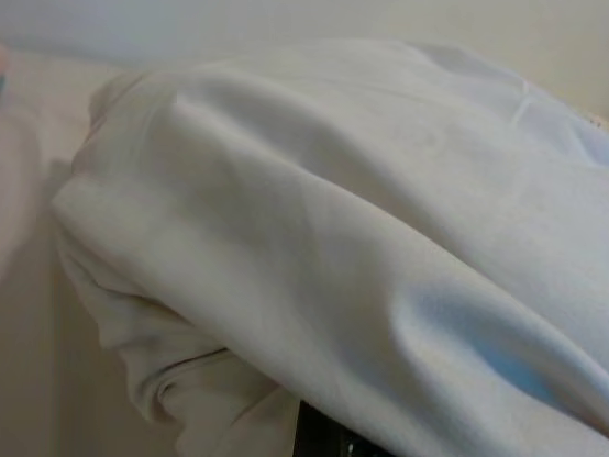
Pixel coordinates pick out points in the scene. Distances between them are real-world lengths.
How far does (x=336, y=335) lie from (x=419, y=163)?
0.165 feet

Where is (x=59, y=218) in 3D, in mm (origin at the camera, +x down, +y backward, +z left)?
(-3, -124, 66)

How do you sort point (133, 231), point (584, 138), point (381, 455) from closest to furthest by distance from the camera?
point (381, 455), point (133, 231), point (584, 138)

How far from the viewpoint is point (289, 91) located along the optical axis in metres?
0.121

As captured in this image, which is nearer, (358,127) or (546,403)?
(546,403)

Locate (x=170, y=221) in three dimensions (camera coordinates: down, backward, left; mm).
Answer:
(-2, -102, 30)

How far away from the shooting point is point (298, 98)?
11.8 centimetres

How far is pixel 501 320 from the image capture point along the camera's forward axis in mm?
68

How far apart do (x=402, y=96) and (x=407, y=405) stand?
108 mm

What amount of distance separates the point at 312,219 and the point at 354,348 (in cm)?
2.5

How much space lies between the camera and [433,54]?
20.2 cm

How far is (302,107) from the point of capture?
4.51 inches

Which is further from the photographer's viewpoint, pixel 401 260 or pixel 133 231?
pixel 133 231

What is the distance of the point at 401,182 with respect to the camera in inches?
3.67

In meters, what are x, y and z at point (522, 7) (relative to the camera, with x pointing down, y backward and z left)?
(-0.457, -0.908, -0.450)

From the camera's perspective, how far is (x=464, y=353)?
6.7 centimetres

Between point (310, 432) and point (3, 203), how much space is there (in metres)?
0.425

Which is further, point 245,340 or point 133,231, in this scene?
point 133,231

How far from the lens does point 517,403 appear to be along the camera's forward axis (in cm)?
6.5

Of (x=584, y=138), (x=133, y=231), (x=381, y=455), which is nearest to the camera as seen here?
(x=381, y=455)

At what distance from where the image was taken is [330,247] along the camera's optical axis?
7.6cm

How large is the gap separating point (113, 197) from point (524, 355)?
0.101 meters
